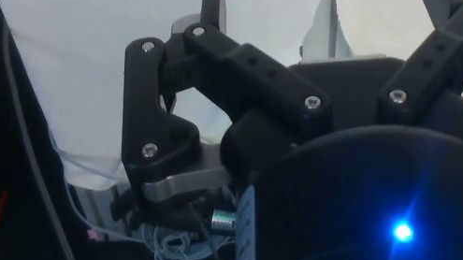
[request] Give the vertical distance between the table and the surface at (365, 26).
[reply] It's 0 mm up.
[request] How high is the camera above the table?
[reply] The camera is at 536 mm.
